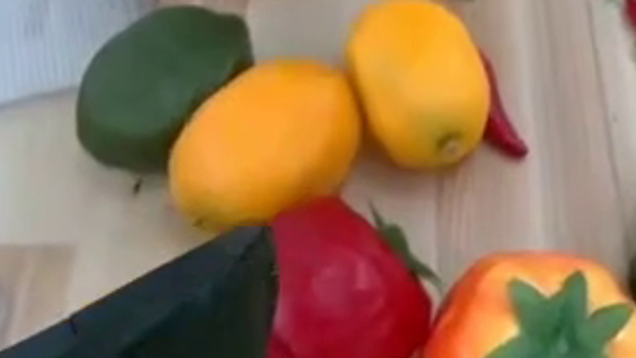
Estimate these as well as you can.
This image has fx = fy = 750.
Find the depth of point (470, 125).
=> roughly 286 mm
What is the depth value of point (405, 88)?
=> roughly 281 mm
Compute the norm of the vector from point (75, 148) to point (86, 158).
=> roughly 7 mm
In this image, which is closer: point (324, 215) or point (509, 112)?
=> point (324, 215)
